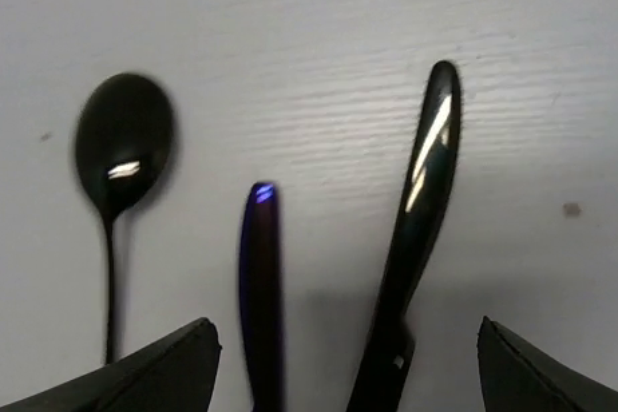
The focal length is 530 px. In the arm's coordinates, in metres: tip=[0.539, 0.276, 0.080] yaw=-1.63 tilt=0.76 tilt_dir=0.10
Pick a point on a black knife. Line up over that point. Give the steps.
Black knife: at (403, 294)
Where the gripper would land: (375, 298)
Gap right in the image: about 0.011 m
Gap up in the image: about 0.002 m
Image right, in the arm's axes = (cos(yaw), sin(yaw)) = (cos(-1.63), sin(-1.63)) = (-0.059, -0.998)
Image up, in the arm's axes = (-sin(yaw), cos(yaw)) = (0.998, -0.059)
Move = gap right * image right + gap up * image up = 0.011 * (-0.059, -0.998) + 0.002 * (0.998, -0.059) = (0.001, -0.011) m
Goal = tip + move = (0.539, 0.276) + (0.001, -0.011) = (0.540, 0.265) m
Length of the move = sqrt(0.001^2 + (-0.011)^2) = 0.011 m
Lined up before moving (within 0.02 m)? 0.011 < 0.02, so yes
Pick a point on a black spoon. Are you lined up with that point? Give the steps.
Black spoon: at (126, 127)
Where the gripper would land: (375, 298)
Gap right in the image: about -0.094 m
Gap up in the image: about 0.065 m
Image right, in the arm's axes = (cos(yaw), sin(yaw)) = (cos(-1.63), sin(-1.63)) = (-0.059, -0.998)
Image up, in the arm's axes = (-sin(yaw), cos(yaw)) = (0.998, -0.059)
Move = gap right * image right + gap up * image up = -0.094 * (-0.059, -0.998) + 0.065 * (0.998, -0.059) = (0.070, 0.090) m
Goal = tip + move = (0.539, 0.276) + (0.070, 0.090) = (0.609, 0.366) m
Length of the move = sqrt(0.070^2 + 0.090^2) = 0.114 m
Lined up (within 0.02 m)? 0.114 >= 0.02, so no
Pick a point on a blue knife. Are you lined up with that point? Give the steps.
Blue knife: at (264, 389)
Where the gripper would land: (375, 298)
Gap right in the image: about -0.047 m
Gap up in the image: about -0.041 m
Image right, in the arm's axes = (cos(yaw), sin(yaw)) = (cos(-1.63), sin(-1.63)) = (-0.059, -0.998)
Image up, in the arm's axes = (-sin(yaw), cos(yaw)) = (0.998, -0.059)
Move = gap right * image right + gap up * image up = -0.047 * (-0.059, -0.998) + (-0.041) * (0.998, -0.059) = (-0.038, 0.049) m
Goal = tip + move = (0.539, 0.276) + (-0.038, 0.049) = (0.501, 0.325) m
Length of the move = sqrt((-0.038)^2 + 0.049^2) = 0.062 m
Lined up (within 0.02 m)? 0.062 >= 0.02, so no
